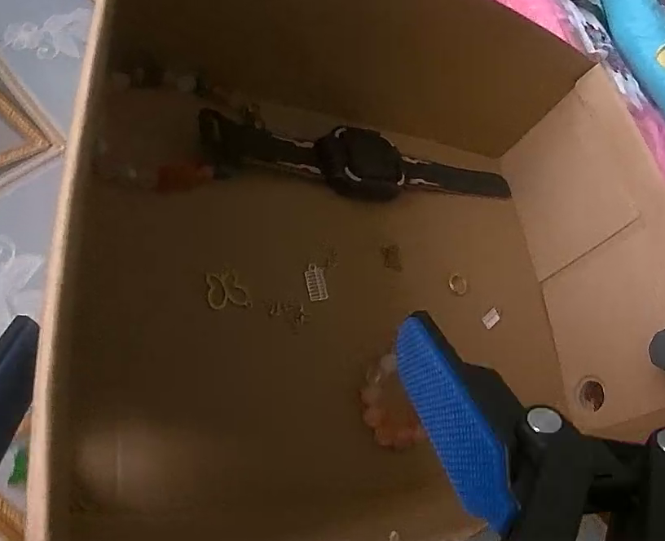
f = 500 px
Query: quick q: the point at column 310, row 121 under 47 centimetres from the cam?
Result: yes
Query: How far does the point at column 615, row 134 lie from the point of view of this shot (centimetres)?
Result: 28 centimetres
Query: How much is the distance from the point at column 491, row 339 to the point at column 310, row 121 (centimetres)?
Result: 17 centimetres
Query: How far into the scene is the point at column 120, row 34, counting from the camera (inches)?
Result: 8 inches
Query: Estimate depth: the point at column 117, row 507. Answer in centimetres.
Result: 16 centimetres
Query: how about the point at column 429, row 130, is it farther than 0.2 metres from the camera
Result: yes
